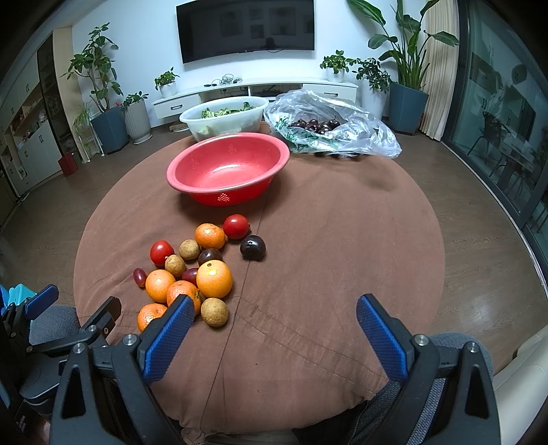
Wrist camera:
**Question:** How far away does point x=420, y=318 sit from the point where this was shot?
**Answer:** 7.0 inches

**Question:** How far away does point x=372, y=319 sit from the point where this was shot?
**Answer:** 3.5 inches

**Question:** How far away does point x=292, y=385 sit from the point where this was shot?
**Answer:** 5.9 inches

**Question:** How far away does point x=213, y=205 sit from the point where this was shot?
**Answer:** 11.6 inches

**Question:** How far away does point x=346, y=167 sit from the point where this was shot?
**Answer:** 14.8 inches

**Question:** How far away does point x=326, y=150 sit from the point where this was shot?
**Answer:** 13.9 inches

